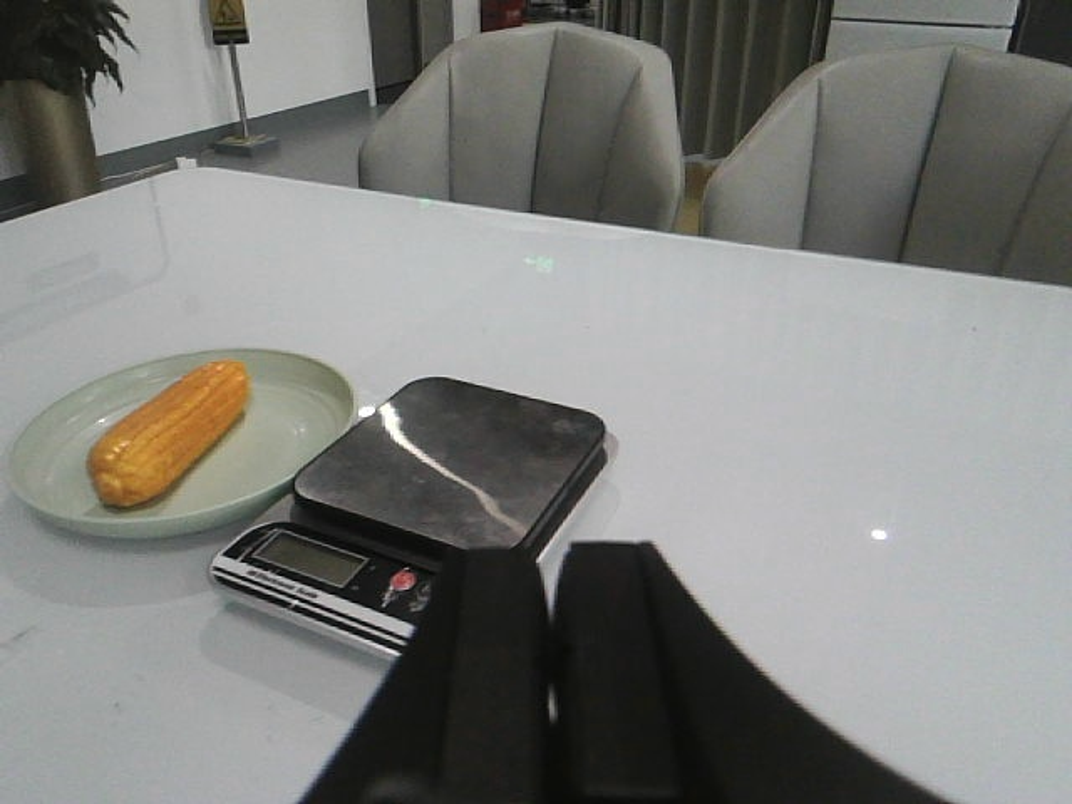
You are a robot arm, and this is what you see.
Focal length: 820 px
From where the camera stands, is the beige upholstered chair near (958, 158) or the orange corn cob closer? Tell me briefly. The orange corn cob, I think.
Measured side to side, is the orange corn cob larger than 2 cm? Yep.
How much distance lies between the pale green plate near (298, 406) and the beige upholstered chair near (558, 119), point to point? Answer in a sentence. I'd say 80.9 cm.
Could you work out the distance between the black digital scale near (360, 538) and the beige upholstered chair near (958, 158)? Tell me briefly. Approximately 93.7 cm.
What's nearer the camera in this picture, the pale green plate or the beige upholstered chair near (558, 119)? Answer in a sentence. The pale green plate is nearer the lens.
